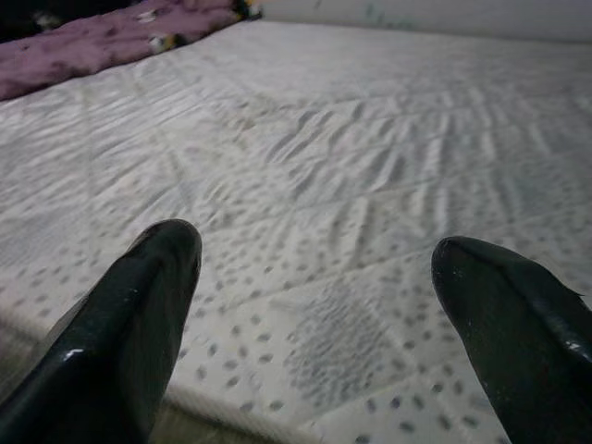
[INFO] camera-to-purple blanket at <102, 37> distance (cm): 100
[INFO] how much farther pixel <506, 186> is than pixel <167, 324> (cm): 37
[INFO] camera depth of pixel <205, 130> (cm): 57
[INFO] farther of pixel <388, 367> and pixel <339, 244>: pixel <339, 244>
